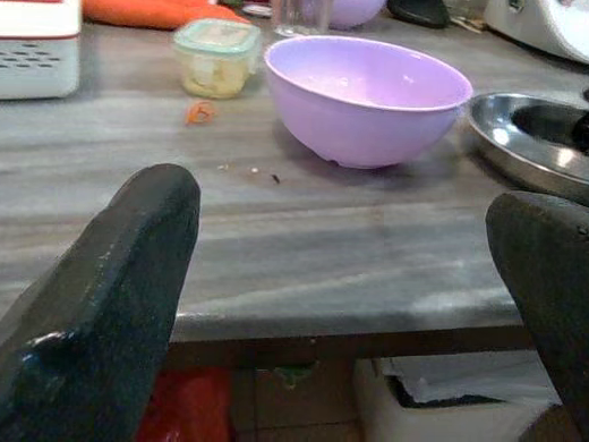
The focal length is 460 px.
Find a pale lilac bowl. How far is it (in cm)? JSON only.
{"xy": [355, 104], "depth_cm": 26.1}
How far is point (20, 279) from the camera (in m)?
0.205
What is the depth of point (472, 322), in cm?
23.0
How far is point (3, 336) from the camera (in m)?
0.055
